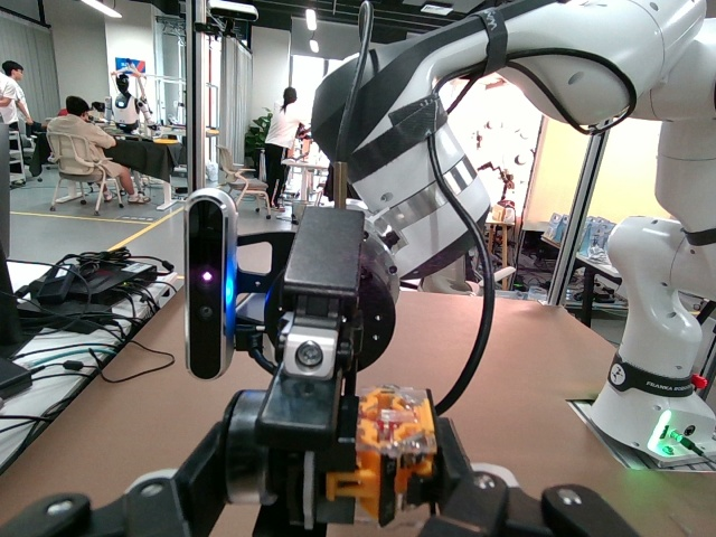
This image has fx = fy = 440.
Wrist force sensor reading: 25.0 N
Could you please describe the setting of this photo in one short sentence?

It is an indoor robotics lab or workshop.

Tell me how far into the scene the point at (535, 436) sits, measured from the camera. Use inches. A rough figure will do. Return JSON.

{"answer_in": 31}

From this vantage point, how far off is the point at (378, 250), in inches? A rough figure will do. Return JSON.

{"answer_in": 12}

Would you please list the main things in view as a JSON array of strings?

["white robot arm", "black gripper", "camera module", "orange and clear part", "brown tabletop", "black cables", "chairs", "people", "green plant"]

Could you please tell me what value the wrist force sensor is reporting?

25.0 N

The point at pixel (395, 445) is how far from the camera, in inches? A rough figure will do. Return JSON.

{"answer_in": 5}

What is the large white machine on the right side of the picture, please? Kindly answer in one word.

Robot

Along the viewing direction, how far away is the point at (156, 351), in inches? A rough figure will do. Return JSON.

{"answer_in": 37}

